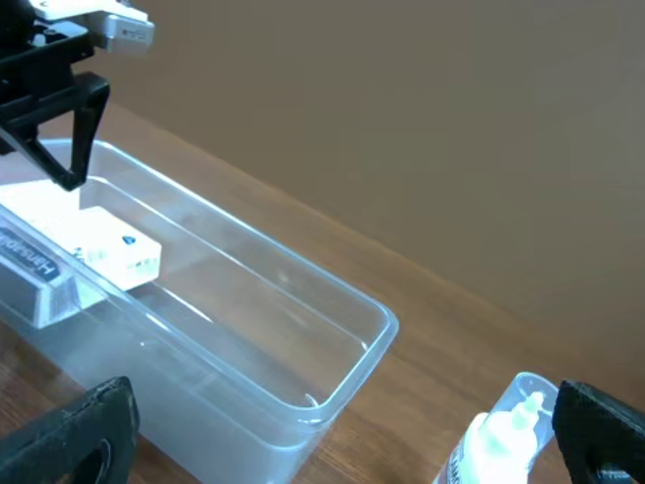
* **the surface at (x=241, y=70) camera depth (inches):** 26.6
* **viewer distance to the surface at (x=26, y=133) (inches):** 9.8
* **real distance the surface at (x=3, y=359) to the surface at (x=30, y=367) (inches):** 0.7
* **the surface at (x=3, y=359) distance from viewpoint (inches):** 11.7
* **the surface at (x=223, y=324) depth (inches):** 15.4
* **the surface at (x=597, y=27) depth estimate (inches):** 17.8
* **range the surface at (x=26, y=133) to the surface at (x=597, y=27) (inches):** 21.1
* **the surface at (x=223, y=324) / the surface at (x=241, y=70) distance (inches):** 17.4
